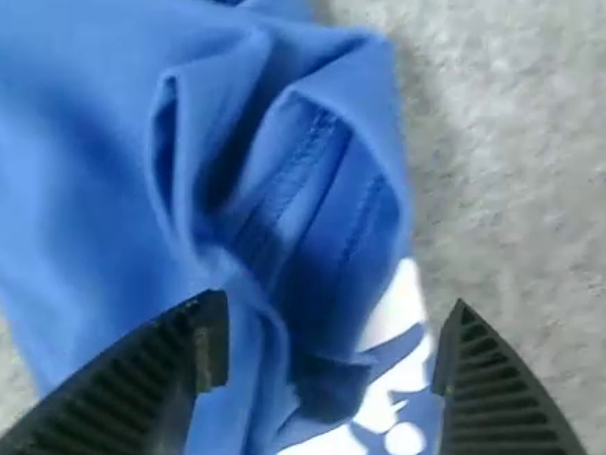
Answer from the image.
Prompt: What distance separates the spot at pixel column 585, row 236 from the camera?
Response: 177mm

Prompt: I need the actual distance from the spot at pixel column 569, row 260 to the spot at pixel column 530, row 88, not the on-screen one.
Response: 51mm

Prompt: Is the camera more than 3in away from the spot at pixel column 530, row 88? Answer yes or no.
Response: Yes

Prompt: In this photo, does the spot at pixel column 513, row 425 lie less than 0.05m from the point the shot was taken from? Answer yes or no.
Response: No

